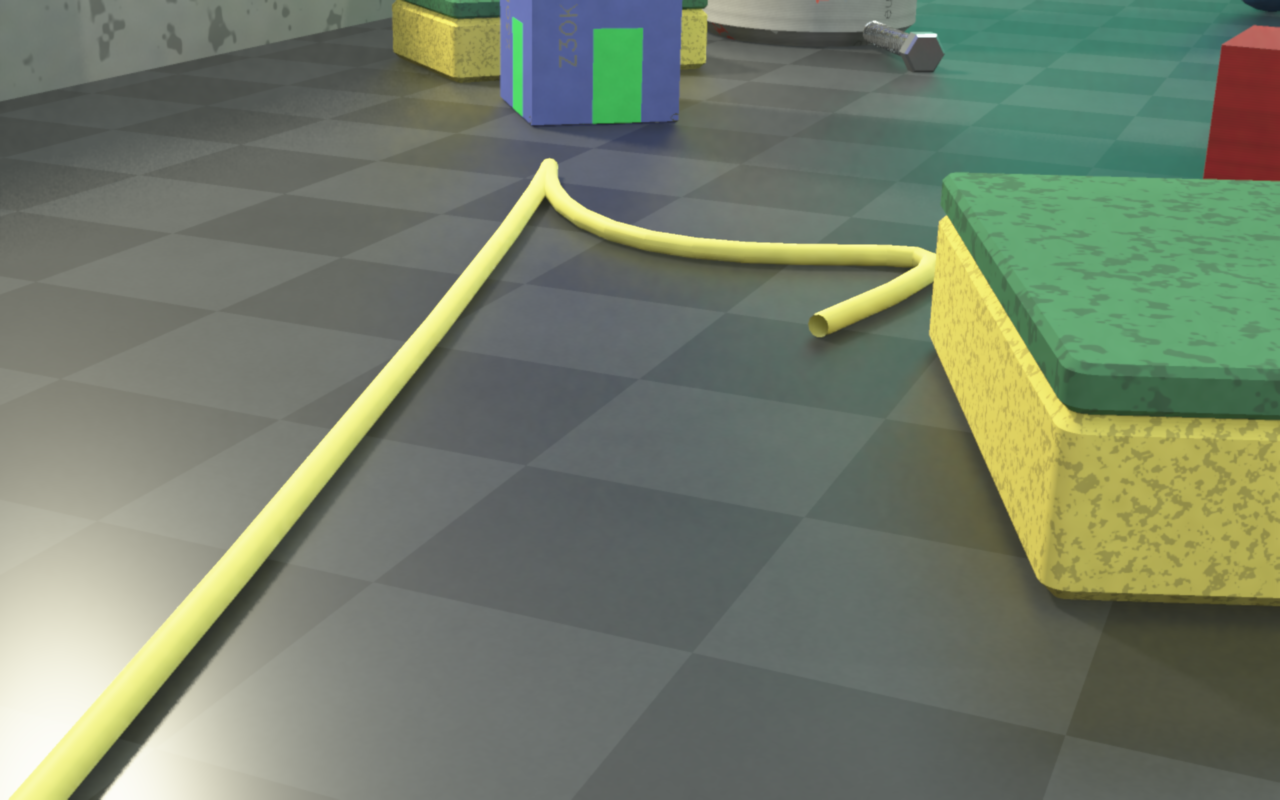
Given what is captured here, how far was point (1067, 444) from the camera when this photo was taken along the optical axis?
7.41 inches

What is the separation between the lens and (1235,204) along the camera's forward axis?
0.259 metres

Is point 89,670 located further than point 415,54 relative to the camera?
No

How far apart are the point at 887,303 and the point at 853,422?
0.057m

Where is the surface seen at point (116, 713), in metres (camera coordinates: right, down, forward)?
(-0.050, 0.030, 0.161)

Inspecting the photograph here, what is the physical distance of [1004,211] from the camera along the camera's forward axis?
251mm

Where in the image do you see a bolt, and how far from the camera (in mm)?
(910, 47), 554 mm

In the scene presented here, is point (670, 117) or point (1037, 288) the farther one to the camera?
point (670, 117)

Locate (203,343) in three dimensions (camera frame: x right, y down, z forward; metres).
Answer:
(-0.071, -0.009, 0.277)

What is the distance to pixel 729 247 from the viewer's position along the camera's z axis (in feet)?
1.079

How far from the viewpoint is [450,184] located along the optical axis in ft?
1.276

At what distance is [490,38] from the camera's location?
51.7 cm

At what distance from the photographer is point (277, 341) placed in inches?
10.96

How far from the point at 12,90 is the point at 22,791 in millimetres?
372

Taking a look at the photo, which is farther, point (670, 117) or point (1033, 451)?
point (670, 117)

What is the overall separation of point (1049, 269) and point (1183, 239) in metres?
0.029

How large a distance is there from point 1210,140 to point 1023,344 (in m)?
0.215

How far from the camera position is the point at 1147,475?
188mm
